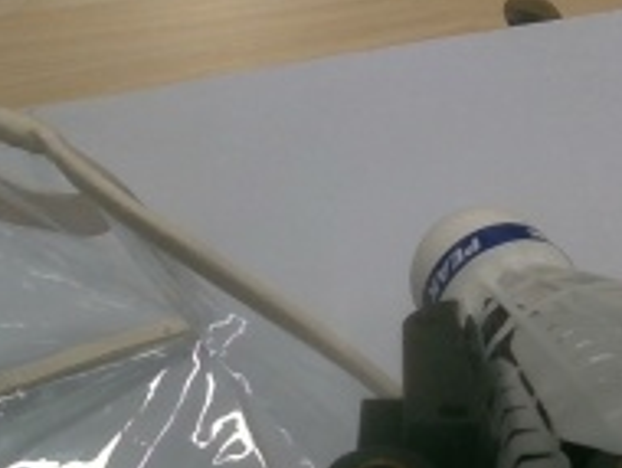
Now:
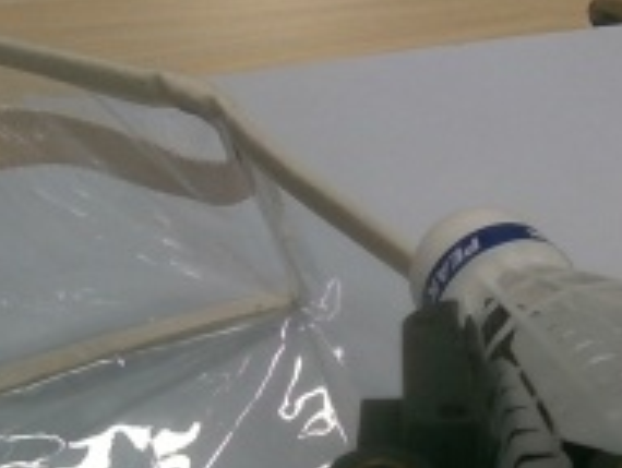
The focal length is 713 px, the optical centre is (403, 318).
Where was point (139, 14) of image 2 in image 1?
[33, 33]
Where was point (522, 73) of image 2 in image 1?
[436, 77]
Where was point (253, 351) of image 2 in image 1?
[162, 377]
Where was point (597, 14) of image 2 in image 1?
[514, 14]
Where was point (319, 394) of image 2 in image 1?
[233, 418]
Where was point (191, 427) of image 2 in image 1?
[101, 458]
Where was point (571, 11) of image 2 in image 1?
[486, 11]
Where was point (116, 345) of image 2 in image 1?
[15, 380]
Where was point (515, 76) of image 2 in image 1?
[429, 81]
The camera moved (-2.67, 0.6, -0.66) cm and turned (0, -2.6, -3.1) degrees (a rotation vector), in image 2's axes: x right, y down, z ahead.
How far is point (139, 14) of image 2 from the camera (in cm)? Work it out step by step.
Same point in image 1: (33, 33)
Lens distortion: small
With the camera's turn undone = (33, 33) rotated by (0, 2.6, 3.1) degrees = (89, 21)
Shift in x = 89 − 139 = -50 px
Pixels from centre = 89 − 403 = -314 px
Depth = (focal length × move right − pixels from centre × move ahead) / shift = (713 × (-2.67) − (-314) × (-0.66)) / (-50) = (-1903.71 − 207.24) / (-50) = -2110.95 / (-50) = 42.2 cm
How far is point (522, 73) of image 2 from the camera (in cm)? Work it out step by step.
Same point in image 1: (436, 77)
Lens distortion: small
With the camera's turn undone = (436, 77) rotated by (0, 2.6, 3.1) degrees = (482, 79)
Shift in x = 482 − 522 = -40 px
Pixels from centre = 482 − 403 = 79 px
Depth = (focal length × move right − pixels from centre × move ahead) / shift = (713 × (-2.67) − 79 × (-0.66)) / (-40) = (-1903.71 − (-52.14)) / (-40) = -1851.57 / (-40) = 46.3 cm
